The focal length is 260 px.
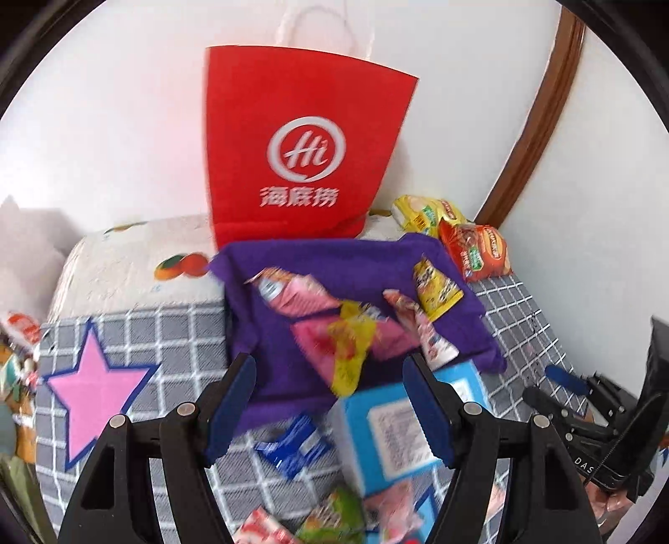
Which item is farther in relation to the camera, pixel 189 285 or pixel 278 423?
pixel 189 285

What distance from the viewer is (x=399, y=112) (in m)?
0.24

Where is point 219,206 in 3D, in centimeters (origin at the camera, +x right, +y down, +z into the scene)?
(-13.5, -10.2, 28.2)

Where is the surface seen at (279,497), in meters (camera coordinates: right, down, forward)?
(-0.046, 0.188, 0.174)

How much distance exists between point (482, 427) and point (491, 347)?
28.5 centimetres

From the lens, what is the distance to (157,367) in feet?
0.72

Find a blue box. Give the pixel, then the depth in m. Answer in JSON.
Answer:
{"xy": [393, 423], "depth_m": 0.187}

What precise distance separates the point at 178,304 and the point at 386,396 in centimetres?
25.3

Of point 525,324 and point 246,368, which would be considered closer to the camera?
point 246,368

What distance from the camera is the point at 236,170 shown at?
0.25 metres

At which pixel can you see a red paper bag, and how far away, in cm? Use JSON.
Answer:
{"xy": [301, 138], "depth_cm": 23.9}

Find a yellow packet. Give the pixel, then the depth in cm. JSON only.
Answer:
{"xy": [435, 285], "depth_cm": 32.4}

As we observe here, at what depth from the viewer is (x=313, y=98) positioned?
8.04 inches

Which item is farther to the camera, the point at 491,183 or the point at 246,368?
the point at 491,183

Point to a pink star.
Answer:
(92,393)

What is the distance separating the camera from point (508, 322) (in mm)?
377

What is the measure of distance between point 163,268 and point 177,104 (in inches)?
9.19

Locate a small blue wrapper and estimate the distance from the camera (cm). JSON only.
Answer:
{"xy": [293, 448], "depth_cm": 18.8}

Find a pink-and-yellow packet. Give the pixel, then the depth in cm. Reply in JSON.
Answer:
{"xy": [347, 339], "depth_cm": 23.2}

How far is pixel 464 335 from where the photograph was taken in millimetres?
326

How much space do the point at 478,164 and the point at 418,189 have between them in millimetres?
187

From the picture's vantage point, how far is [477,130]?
0.41m

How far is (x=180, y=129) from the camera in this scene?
0.870 ft
